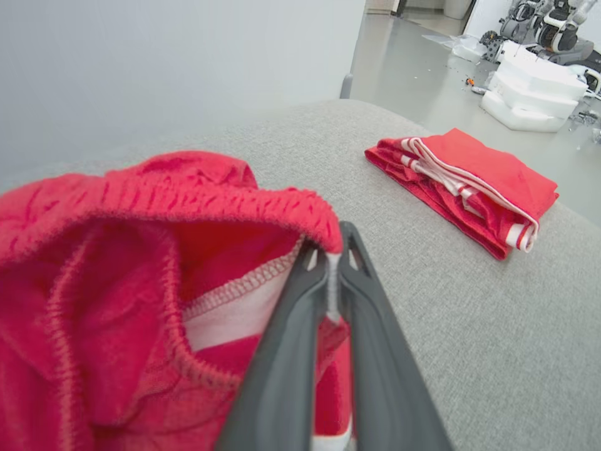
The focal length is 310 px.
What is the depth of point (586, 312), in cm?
25.2
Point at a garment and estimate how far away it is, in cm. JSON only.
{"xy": [491, 196], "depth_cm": 27.5}
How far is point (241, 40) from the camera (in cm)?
65.0
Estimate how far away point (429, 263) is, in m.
0.241
